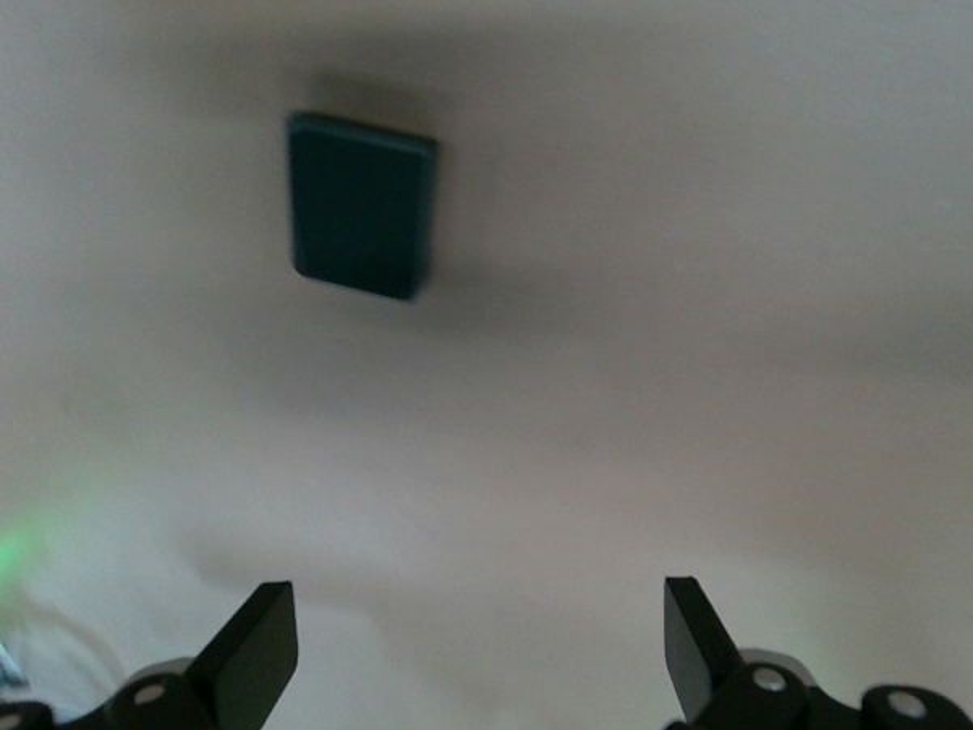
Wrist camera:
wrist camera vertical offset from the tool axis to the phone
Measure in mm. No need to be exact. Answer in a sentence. You need 119 mm up.
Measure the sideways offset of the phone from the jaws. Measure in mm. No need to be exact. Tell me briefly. 65 mm to the left.
